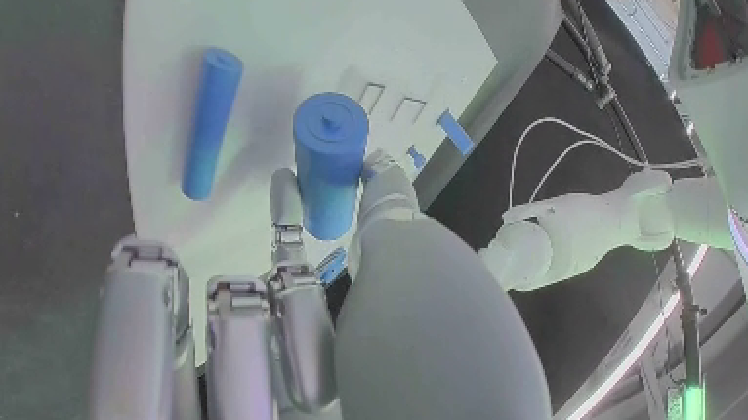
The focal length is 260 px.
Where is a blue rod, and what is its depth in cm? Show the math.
Location: (207, 122)
Endpoints: (191, 200), (226, 51)
Apparent span = sqrt((226 - 191)^2 + (200 - 51)^2) = 153 px
Real span ≈ 5.0 cm
Depth = focal length * real span / apparent span = 260 * 5.0 / 153 = 8.5 cm
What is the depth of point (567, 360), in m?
0.795
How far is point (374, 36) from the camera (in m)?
0.126
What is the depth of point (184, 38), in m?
0.067
